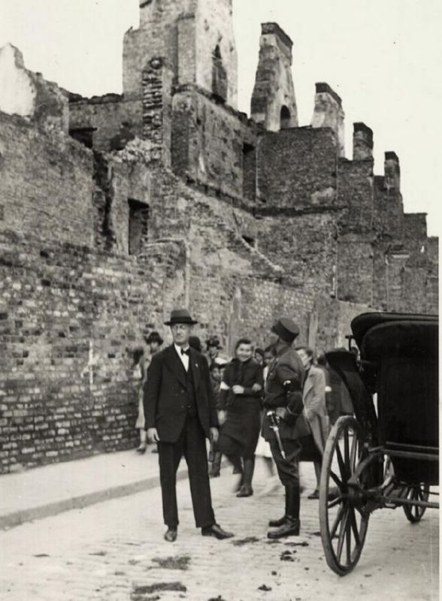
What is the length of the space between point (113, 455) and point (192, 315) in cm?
397

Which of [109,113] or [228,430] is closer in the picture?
[228,430]

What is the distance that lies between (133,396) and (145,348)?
0.74 metres

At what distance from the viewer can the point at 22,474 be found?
405 inches

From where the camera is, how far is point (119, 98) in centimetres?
3109

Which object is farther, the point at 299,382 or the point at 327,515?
the point at 299,382

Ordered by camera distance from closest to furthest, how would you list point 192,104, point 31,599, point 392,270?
point 31,599, point 192,104, point 392,270

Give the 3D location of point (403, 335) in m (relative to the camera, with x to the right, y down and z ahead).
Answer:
(1.23, 0.24, 6.12)

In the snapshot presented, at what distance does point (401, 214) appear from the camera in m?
46.7

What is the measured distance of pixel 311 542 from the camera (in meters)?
7.30

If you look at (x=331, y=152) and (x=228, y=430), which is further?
(x=331, y=152)

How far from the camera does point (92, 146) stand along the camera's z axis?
93.7 ft

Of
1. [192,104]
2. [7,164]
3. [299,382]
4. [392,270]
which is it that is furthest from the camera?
[392,270]

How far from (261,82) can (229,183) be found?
6.13 meters

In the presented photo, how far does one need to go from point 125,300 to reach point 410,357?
731 centimetres

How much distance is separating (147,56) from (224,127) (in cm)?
366

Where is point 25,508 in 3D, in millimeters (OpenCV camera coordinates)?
(-1765, 1880, 8227)

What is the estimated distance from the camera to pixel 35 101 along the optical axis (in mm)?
23703

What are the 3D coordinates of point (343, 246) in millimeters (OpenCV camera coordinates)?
(5033, -2245, 37469)

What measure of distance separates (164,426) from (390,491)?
203 cm

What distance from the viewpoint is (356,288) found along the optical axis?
36.1 metres

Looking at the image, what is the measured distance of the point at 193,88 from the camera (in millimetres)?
30000

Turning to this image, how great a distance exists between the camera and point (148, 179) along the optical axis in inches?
952
